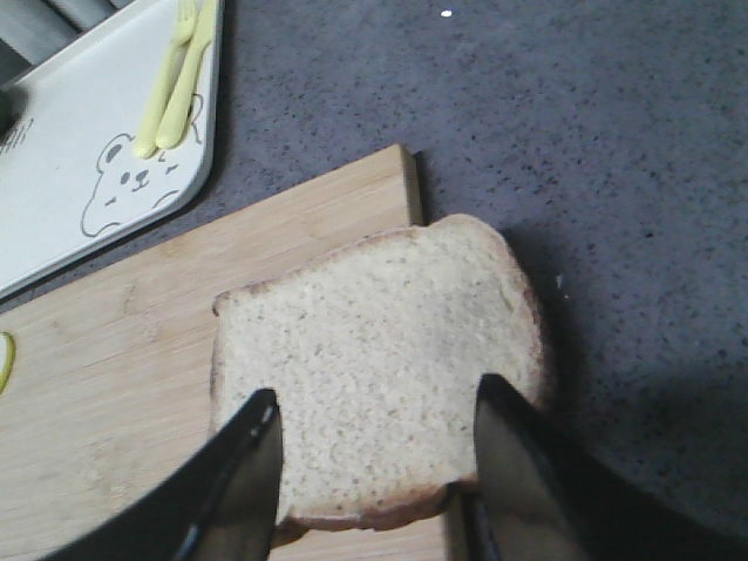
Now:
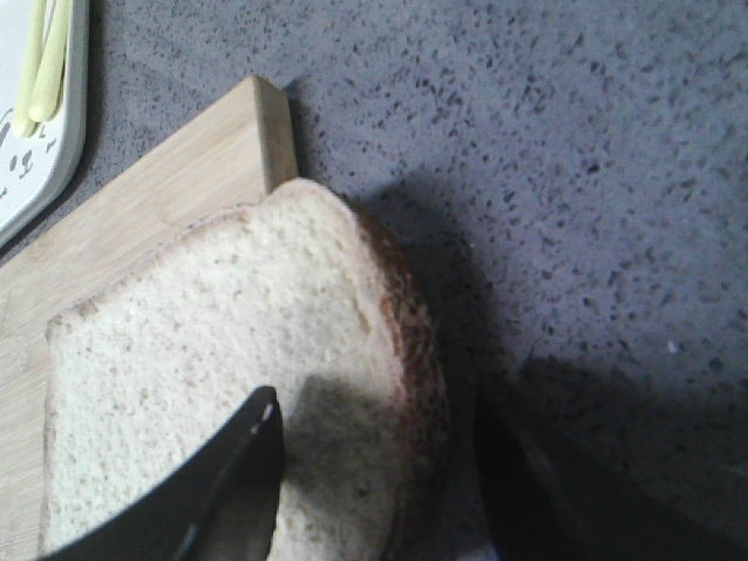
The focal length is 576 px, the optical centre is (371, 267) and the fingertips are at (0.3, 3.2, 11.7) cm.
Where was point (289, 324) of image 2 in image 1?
[450, 303]
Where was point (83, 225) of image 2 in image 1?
[225, 233]
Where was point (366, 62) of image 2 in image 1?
[482, 148]
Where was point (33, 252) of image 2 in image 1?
[165, 250]
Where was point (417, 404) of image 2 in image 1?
[547, 354]
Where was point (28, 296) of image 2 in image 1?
[160, 283]
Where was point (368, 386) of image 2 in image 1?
[513, 342]
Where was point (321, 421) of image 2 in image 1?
[476, 362]
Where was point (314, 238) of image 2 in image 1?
[471, 251]
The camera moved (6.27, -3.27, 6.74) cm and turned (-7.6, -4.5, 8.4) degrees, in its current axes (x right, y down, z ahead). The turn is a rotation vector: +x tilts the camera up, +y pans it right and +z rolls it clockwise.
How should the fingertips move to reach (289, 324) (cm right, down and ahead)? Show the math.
In image 1: (450, 303)
Lens distortion: small
With the camera's turn undone = (450, 303) rotated by (7.6, 4.5, -8.4) degrees = (496, 211)
Parallax in x = 496 - 289 = 207 px
Pixels from centre = 496 - 371 = 125 px
Depth = (focal length * move right - pixels from centre * move ahead) / parallax = (576 * 6.27 - 125 * 6.74) / 207 = (3611.52 - 842.5) / 207 = 2769.02 / 207 = 13.4 cm
Right of the camera = (x - centre x) * depth / focal length = (289 - 371) * 13.4 / 576 = -1.9 cm
Down from the camera = (y - centre y) * depth / focal length = (324 - 267) * 13.4 / 576 = 1.3 cm
From the fingertips = (right, down, depth) - fingertips = (-1.9, 1.3, 13.4) - (0.3, 3.2, 11.7) = (-2.2, -1.9, 1.7) cm
Between the fingers? no
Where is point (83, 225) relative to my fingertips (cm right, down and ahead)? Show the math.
In image 1: (225, 233)
Lens distortion: small
With the camera's turn undone = (225, 233) rotated by (7.6, 4.5, -8.4) degrees = (262, 175)
Parallax in x = 262 - 83 = 179 px
Pixels from centre = 262 - 371 = -109 px
Depth = (focal length * move right - pixels from centre * move ahead) / parallax = (576 * 6.27 - (-109) * 6.74) / 179 = (3611.52 - (-734.66)) / 179 = 4346.18 / 179 = 24.3 cm
Right of the camera = (x - centre x) * depth / focal length = (83 - 371) * 24.3 / 576 = -12.2 cm
Down from the camera = (y - centre y) * depth / focal length = (225 - 267) * 24.3 / 576 = -1.8 cm
From the fingertips = (right, down, depth) - fingertips = (-12.2, -1.8, 24.3) - (0.3, 3.2, 11.7) = (-12.5, -5.0, 12.6) cm
Between the fingers? no
